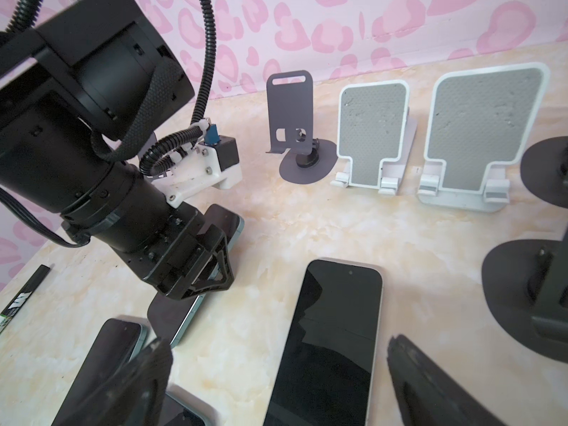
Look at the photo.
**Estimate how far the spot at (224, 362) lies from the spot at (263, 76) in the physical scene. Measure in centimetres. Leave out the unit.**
52.5

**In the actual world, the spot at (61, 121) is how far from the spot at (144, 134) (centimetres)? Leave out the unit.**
4.3

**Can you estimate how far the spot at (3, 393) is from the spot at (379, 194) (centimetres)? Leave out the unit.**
51.4

